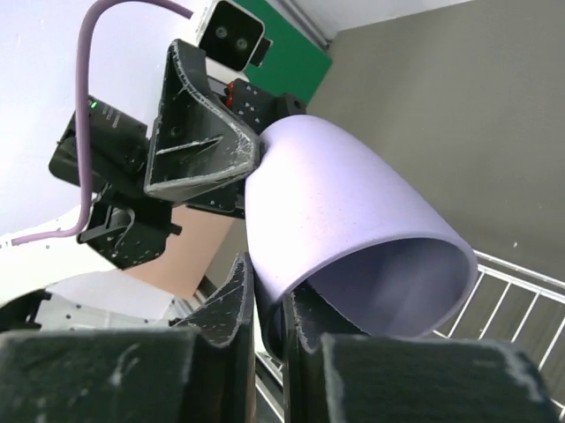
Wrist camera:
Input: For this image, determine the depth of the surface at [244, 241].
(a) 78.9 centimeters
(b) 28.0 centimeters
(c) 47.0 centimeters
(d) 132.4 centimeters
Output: (a) 78.9 centimeters
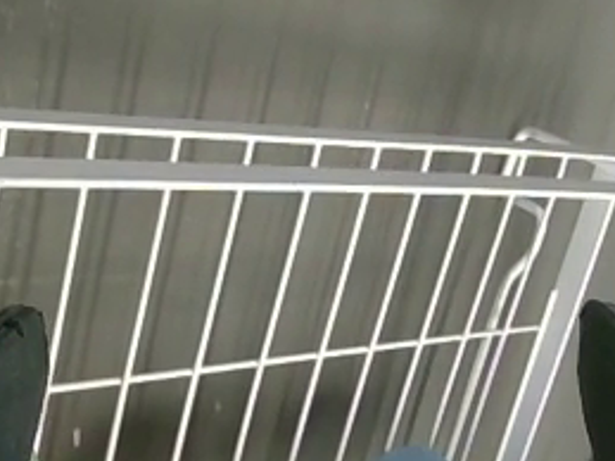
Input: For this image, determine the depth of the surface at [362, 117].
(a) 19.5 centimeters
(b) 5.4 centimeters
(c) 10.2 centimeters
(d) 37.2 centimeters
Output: (d) 37.2 centimeters
